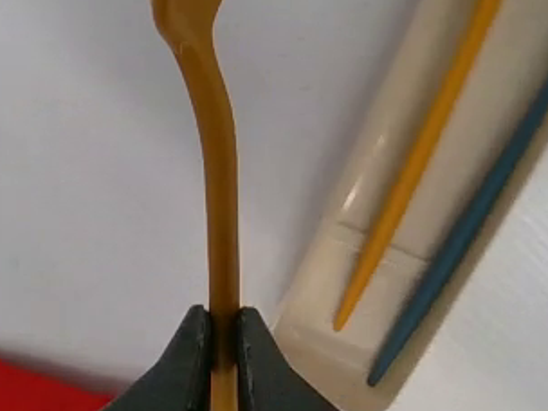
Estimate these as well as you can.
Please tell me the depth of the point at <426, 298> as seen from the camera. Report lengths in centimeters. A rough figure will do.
The point at <426, 298> is at a depth of 24 cm.
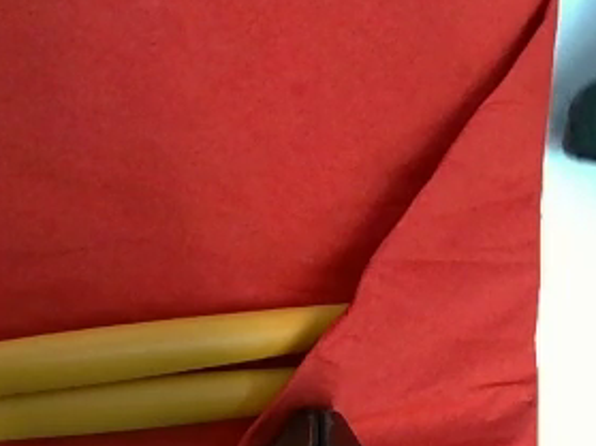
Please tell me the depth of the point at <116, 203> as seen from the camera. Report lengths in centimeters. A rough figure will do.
The point at <116, 203> is at a depth of 13 cm.
